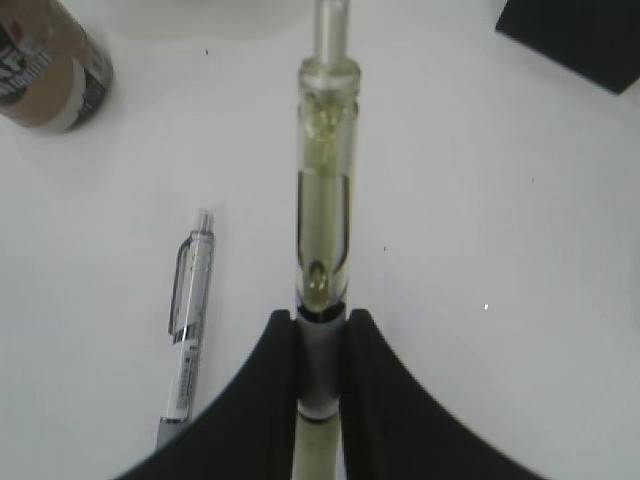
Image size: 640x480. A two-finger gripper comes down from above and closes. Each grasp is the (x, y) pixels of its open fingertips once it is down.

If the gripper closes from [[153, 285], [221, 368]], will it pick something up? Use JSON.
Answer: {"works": false, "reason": "slips"}

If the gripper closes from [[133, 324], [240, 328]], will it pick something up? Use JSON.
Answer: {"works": true}

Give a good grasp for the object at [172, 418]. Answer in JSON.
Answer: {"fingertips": [[148, 317], [226, 323]]}

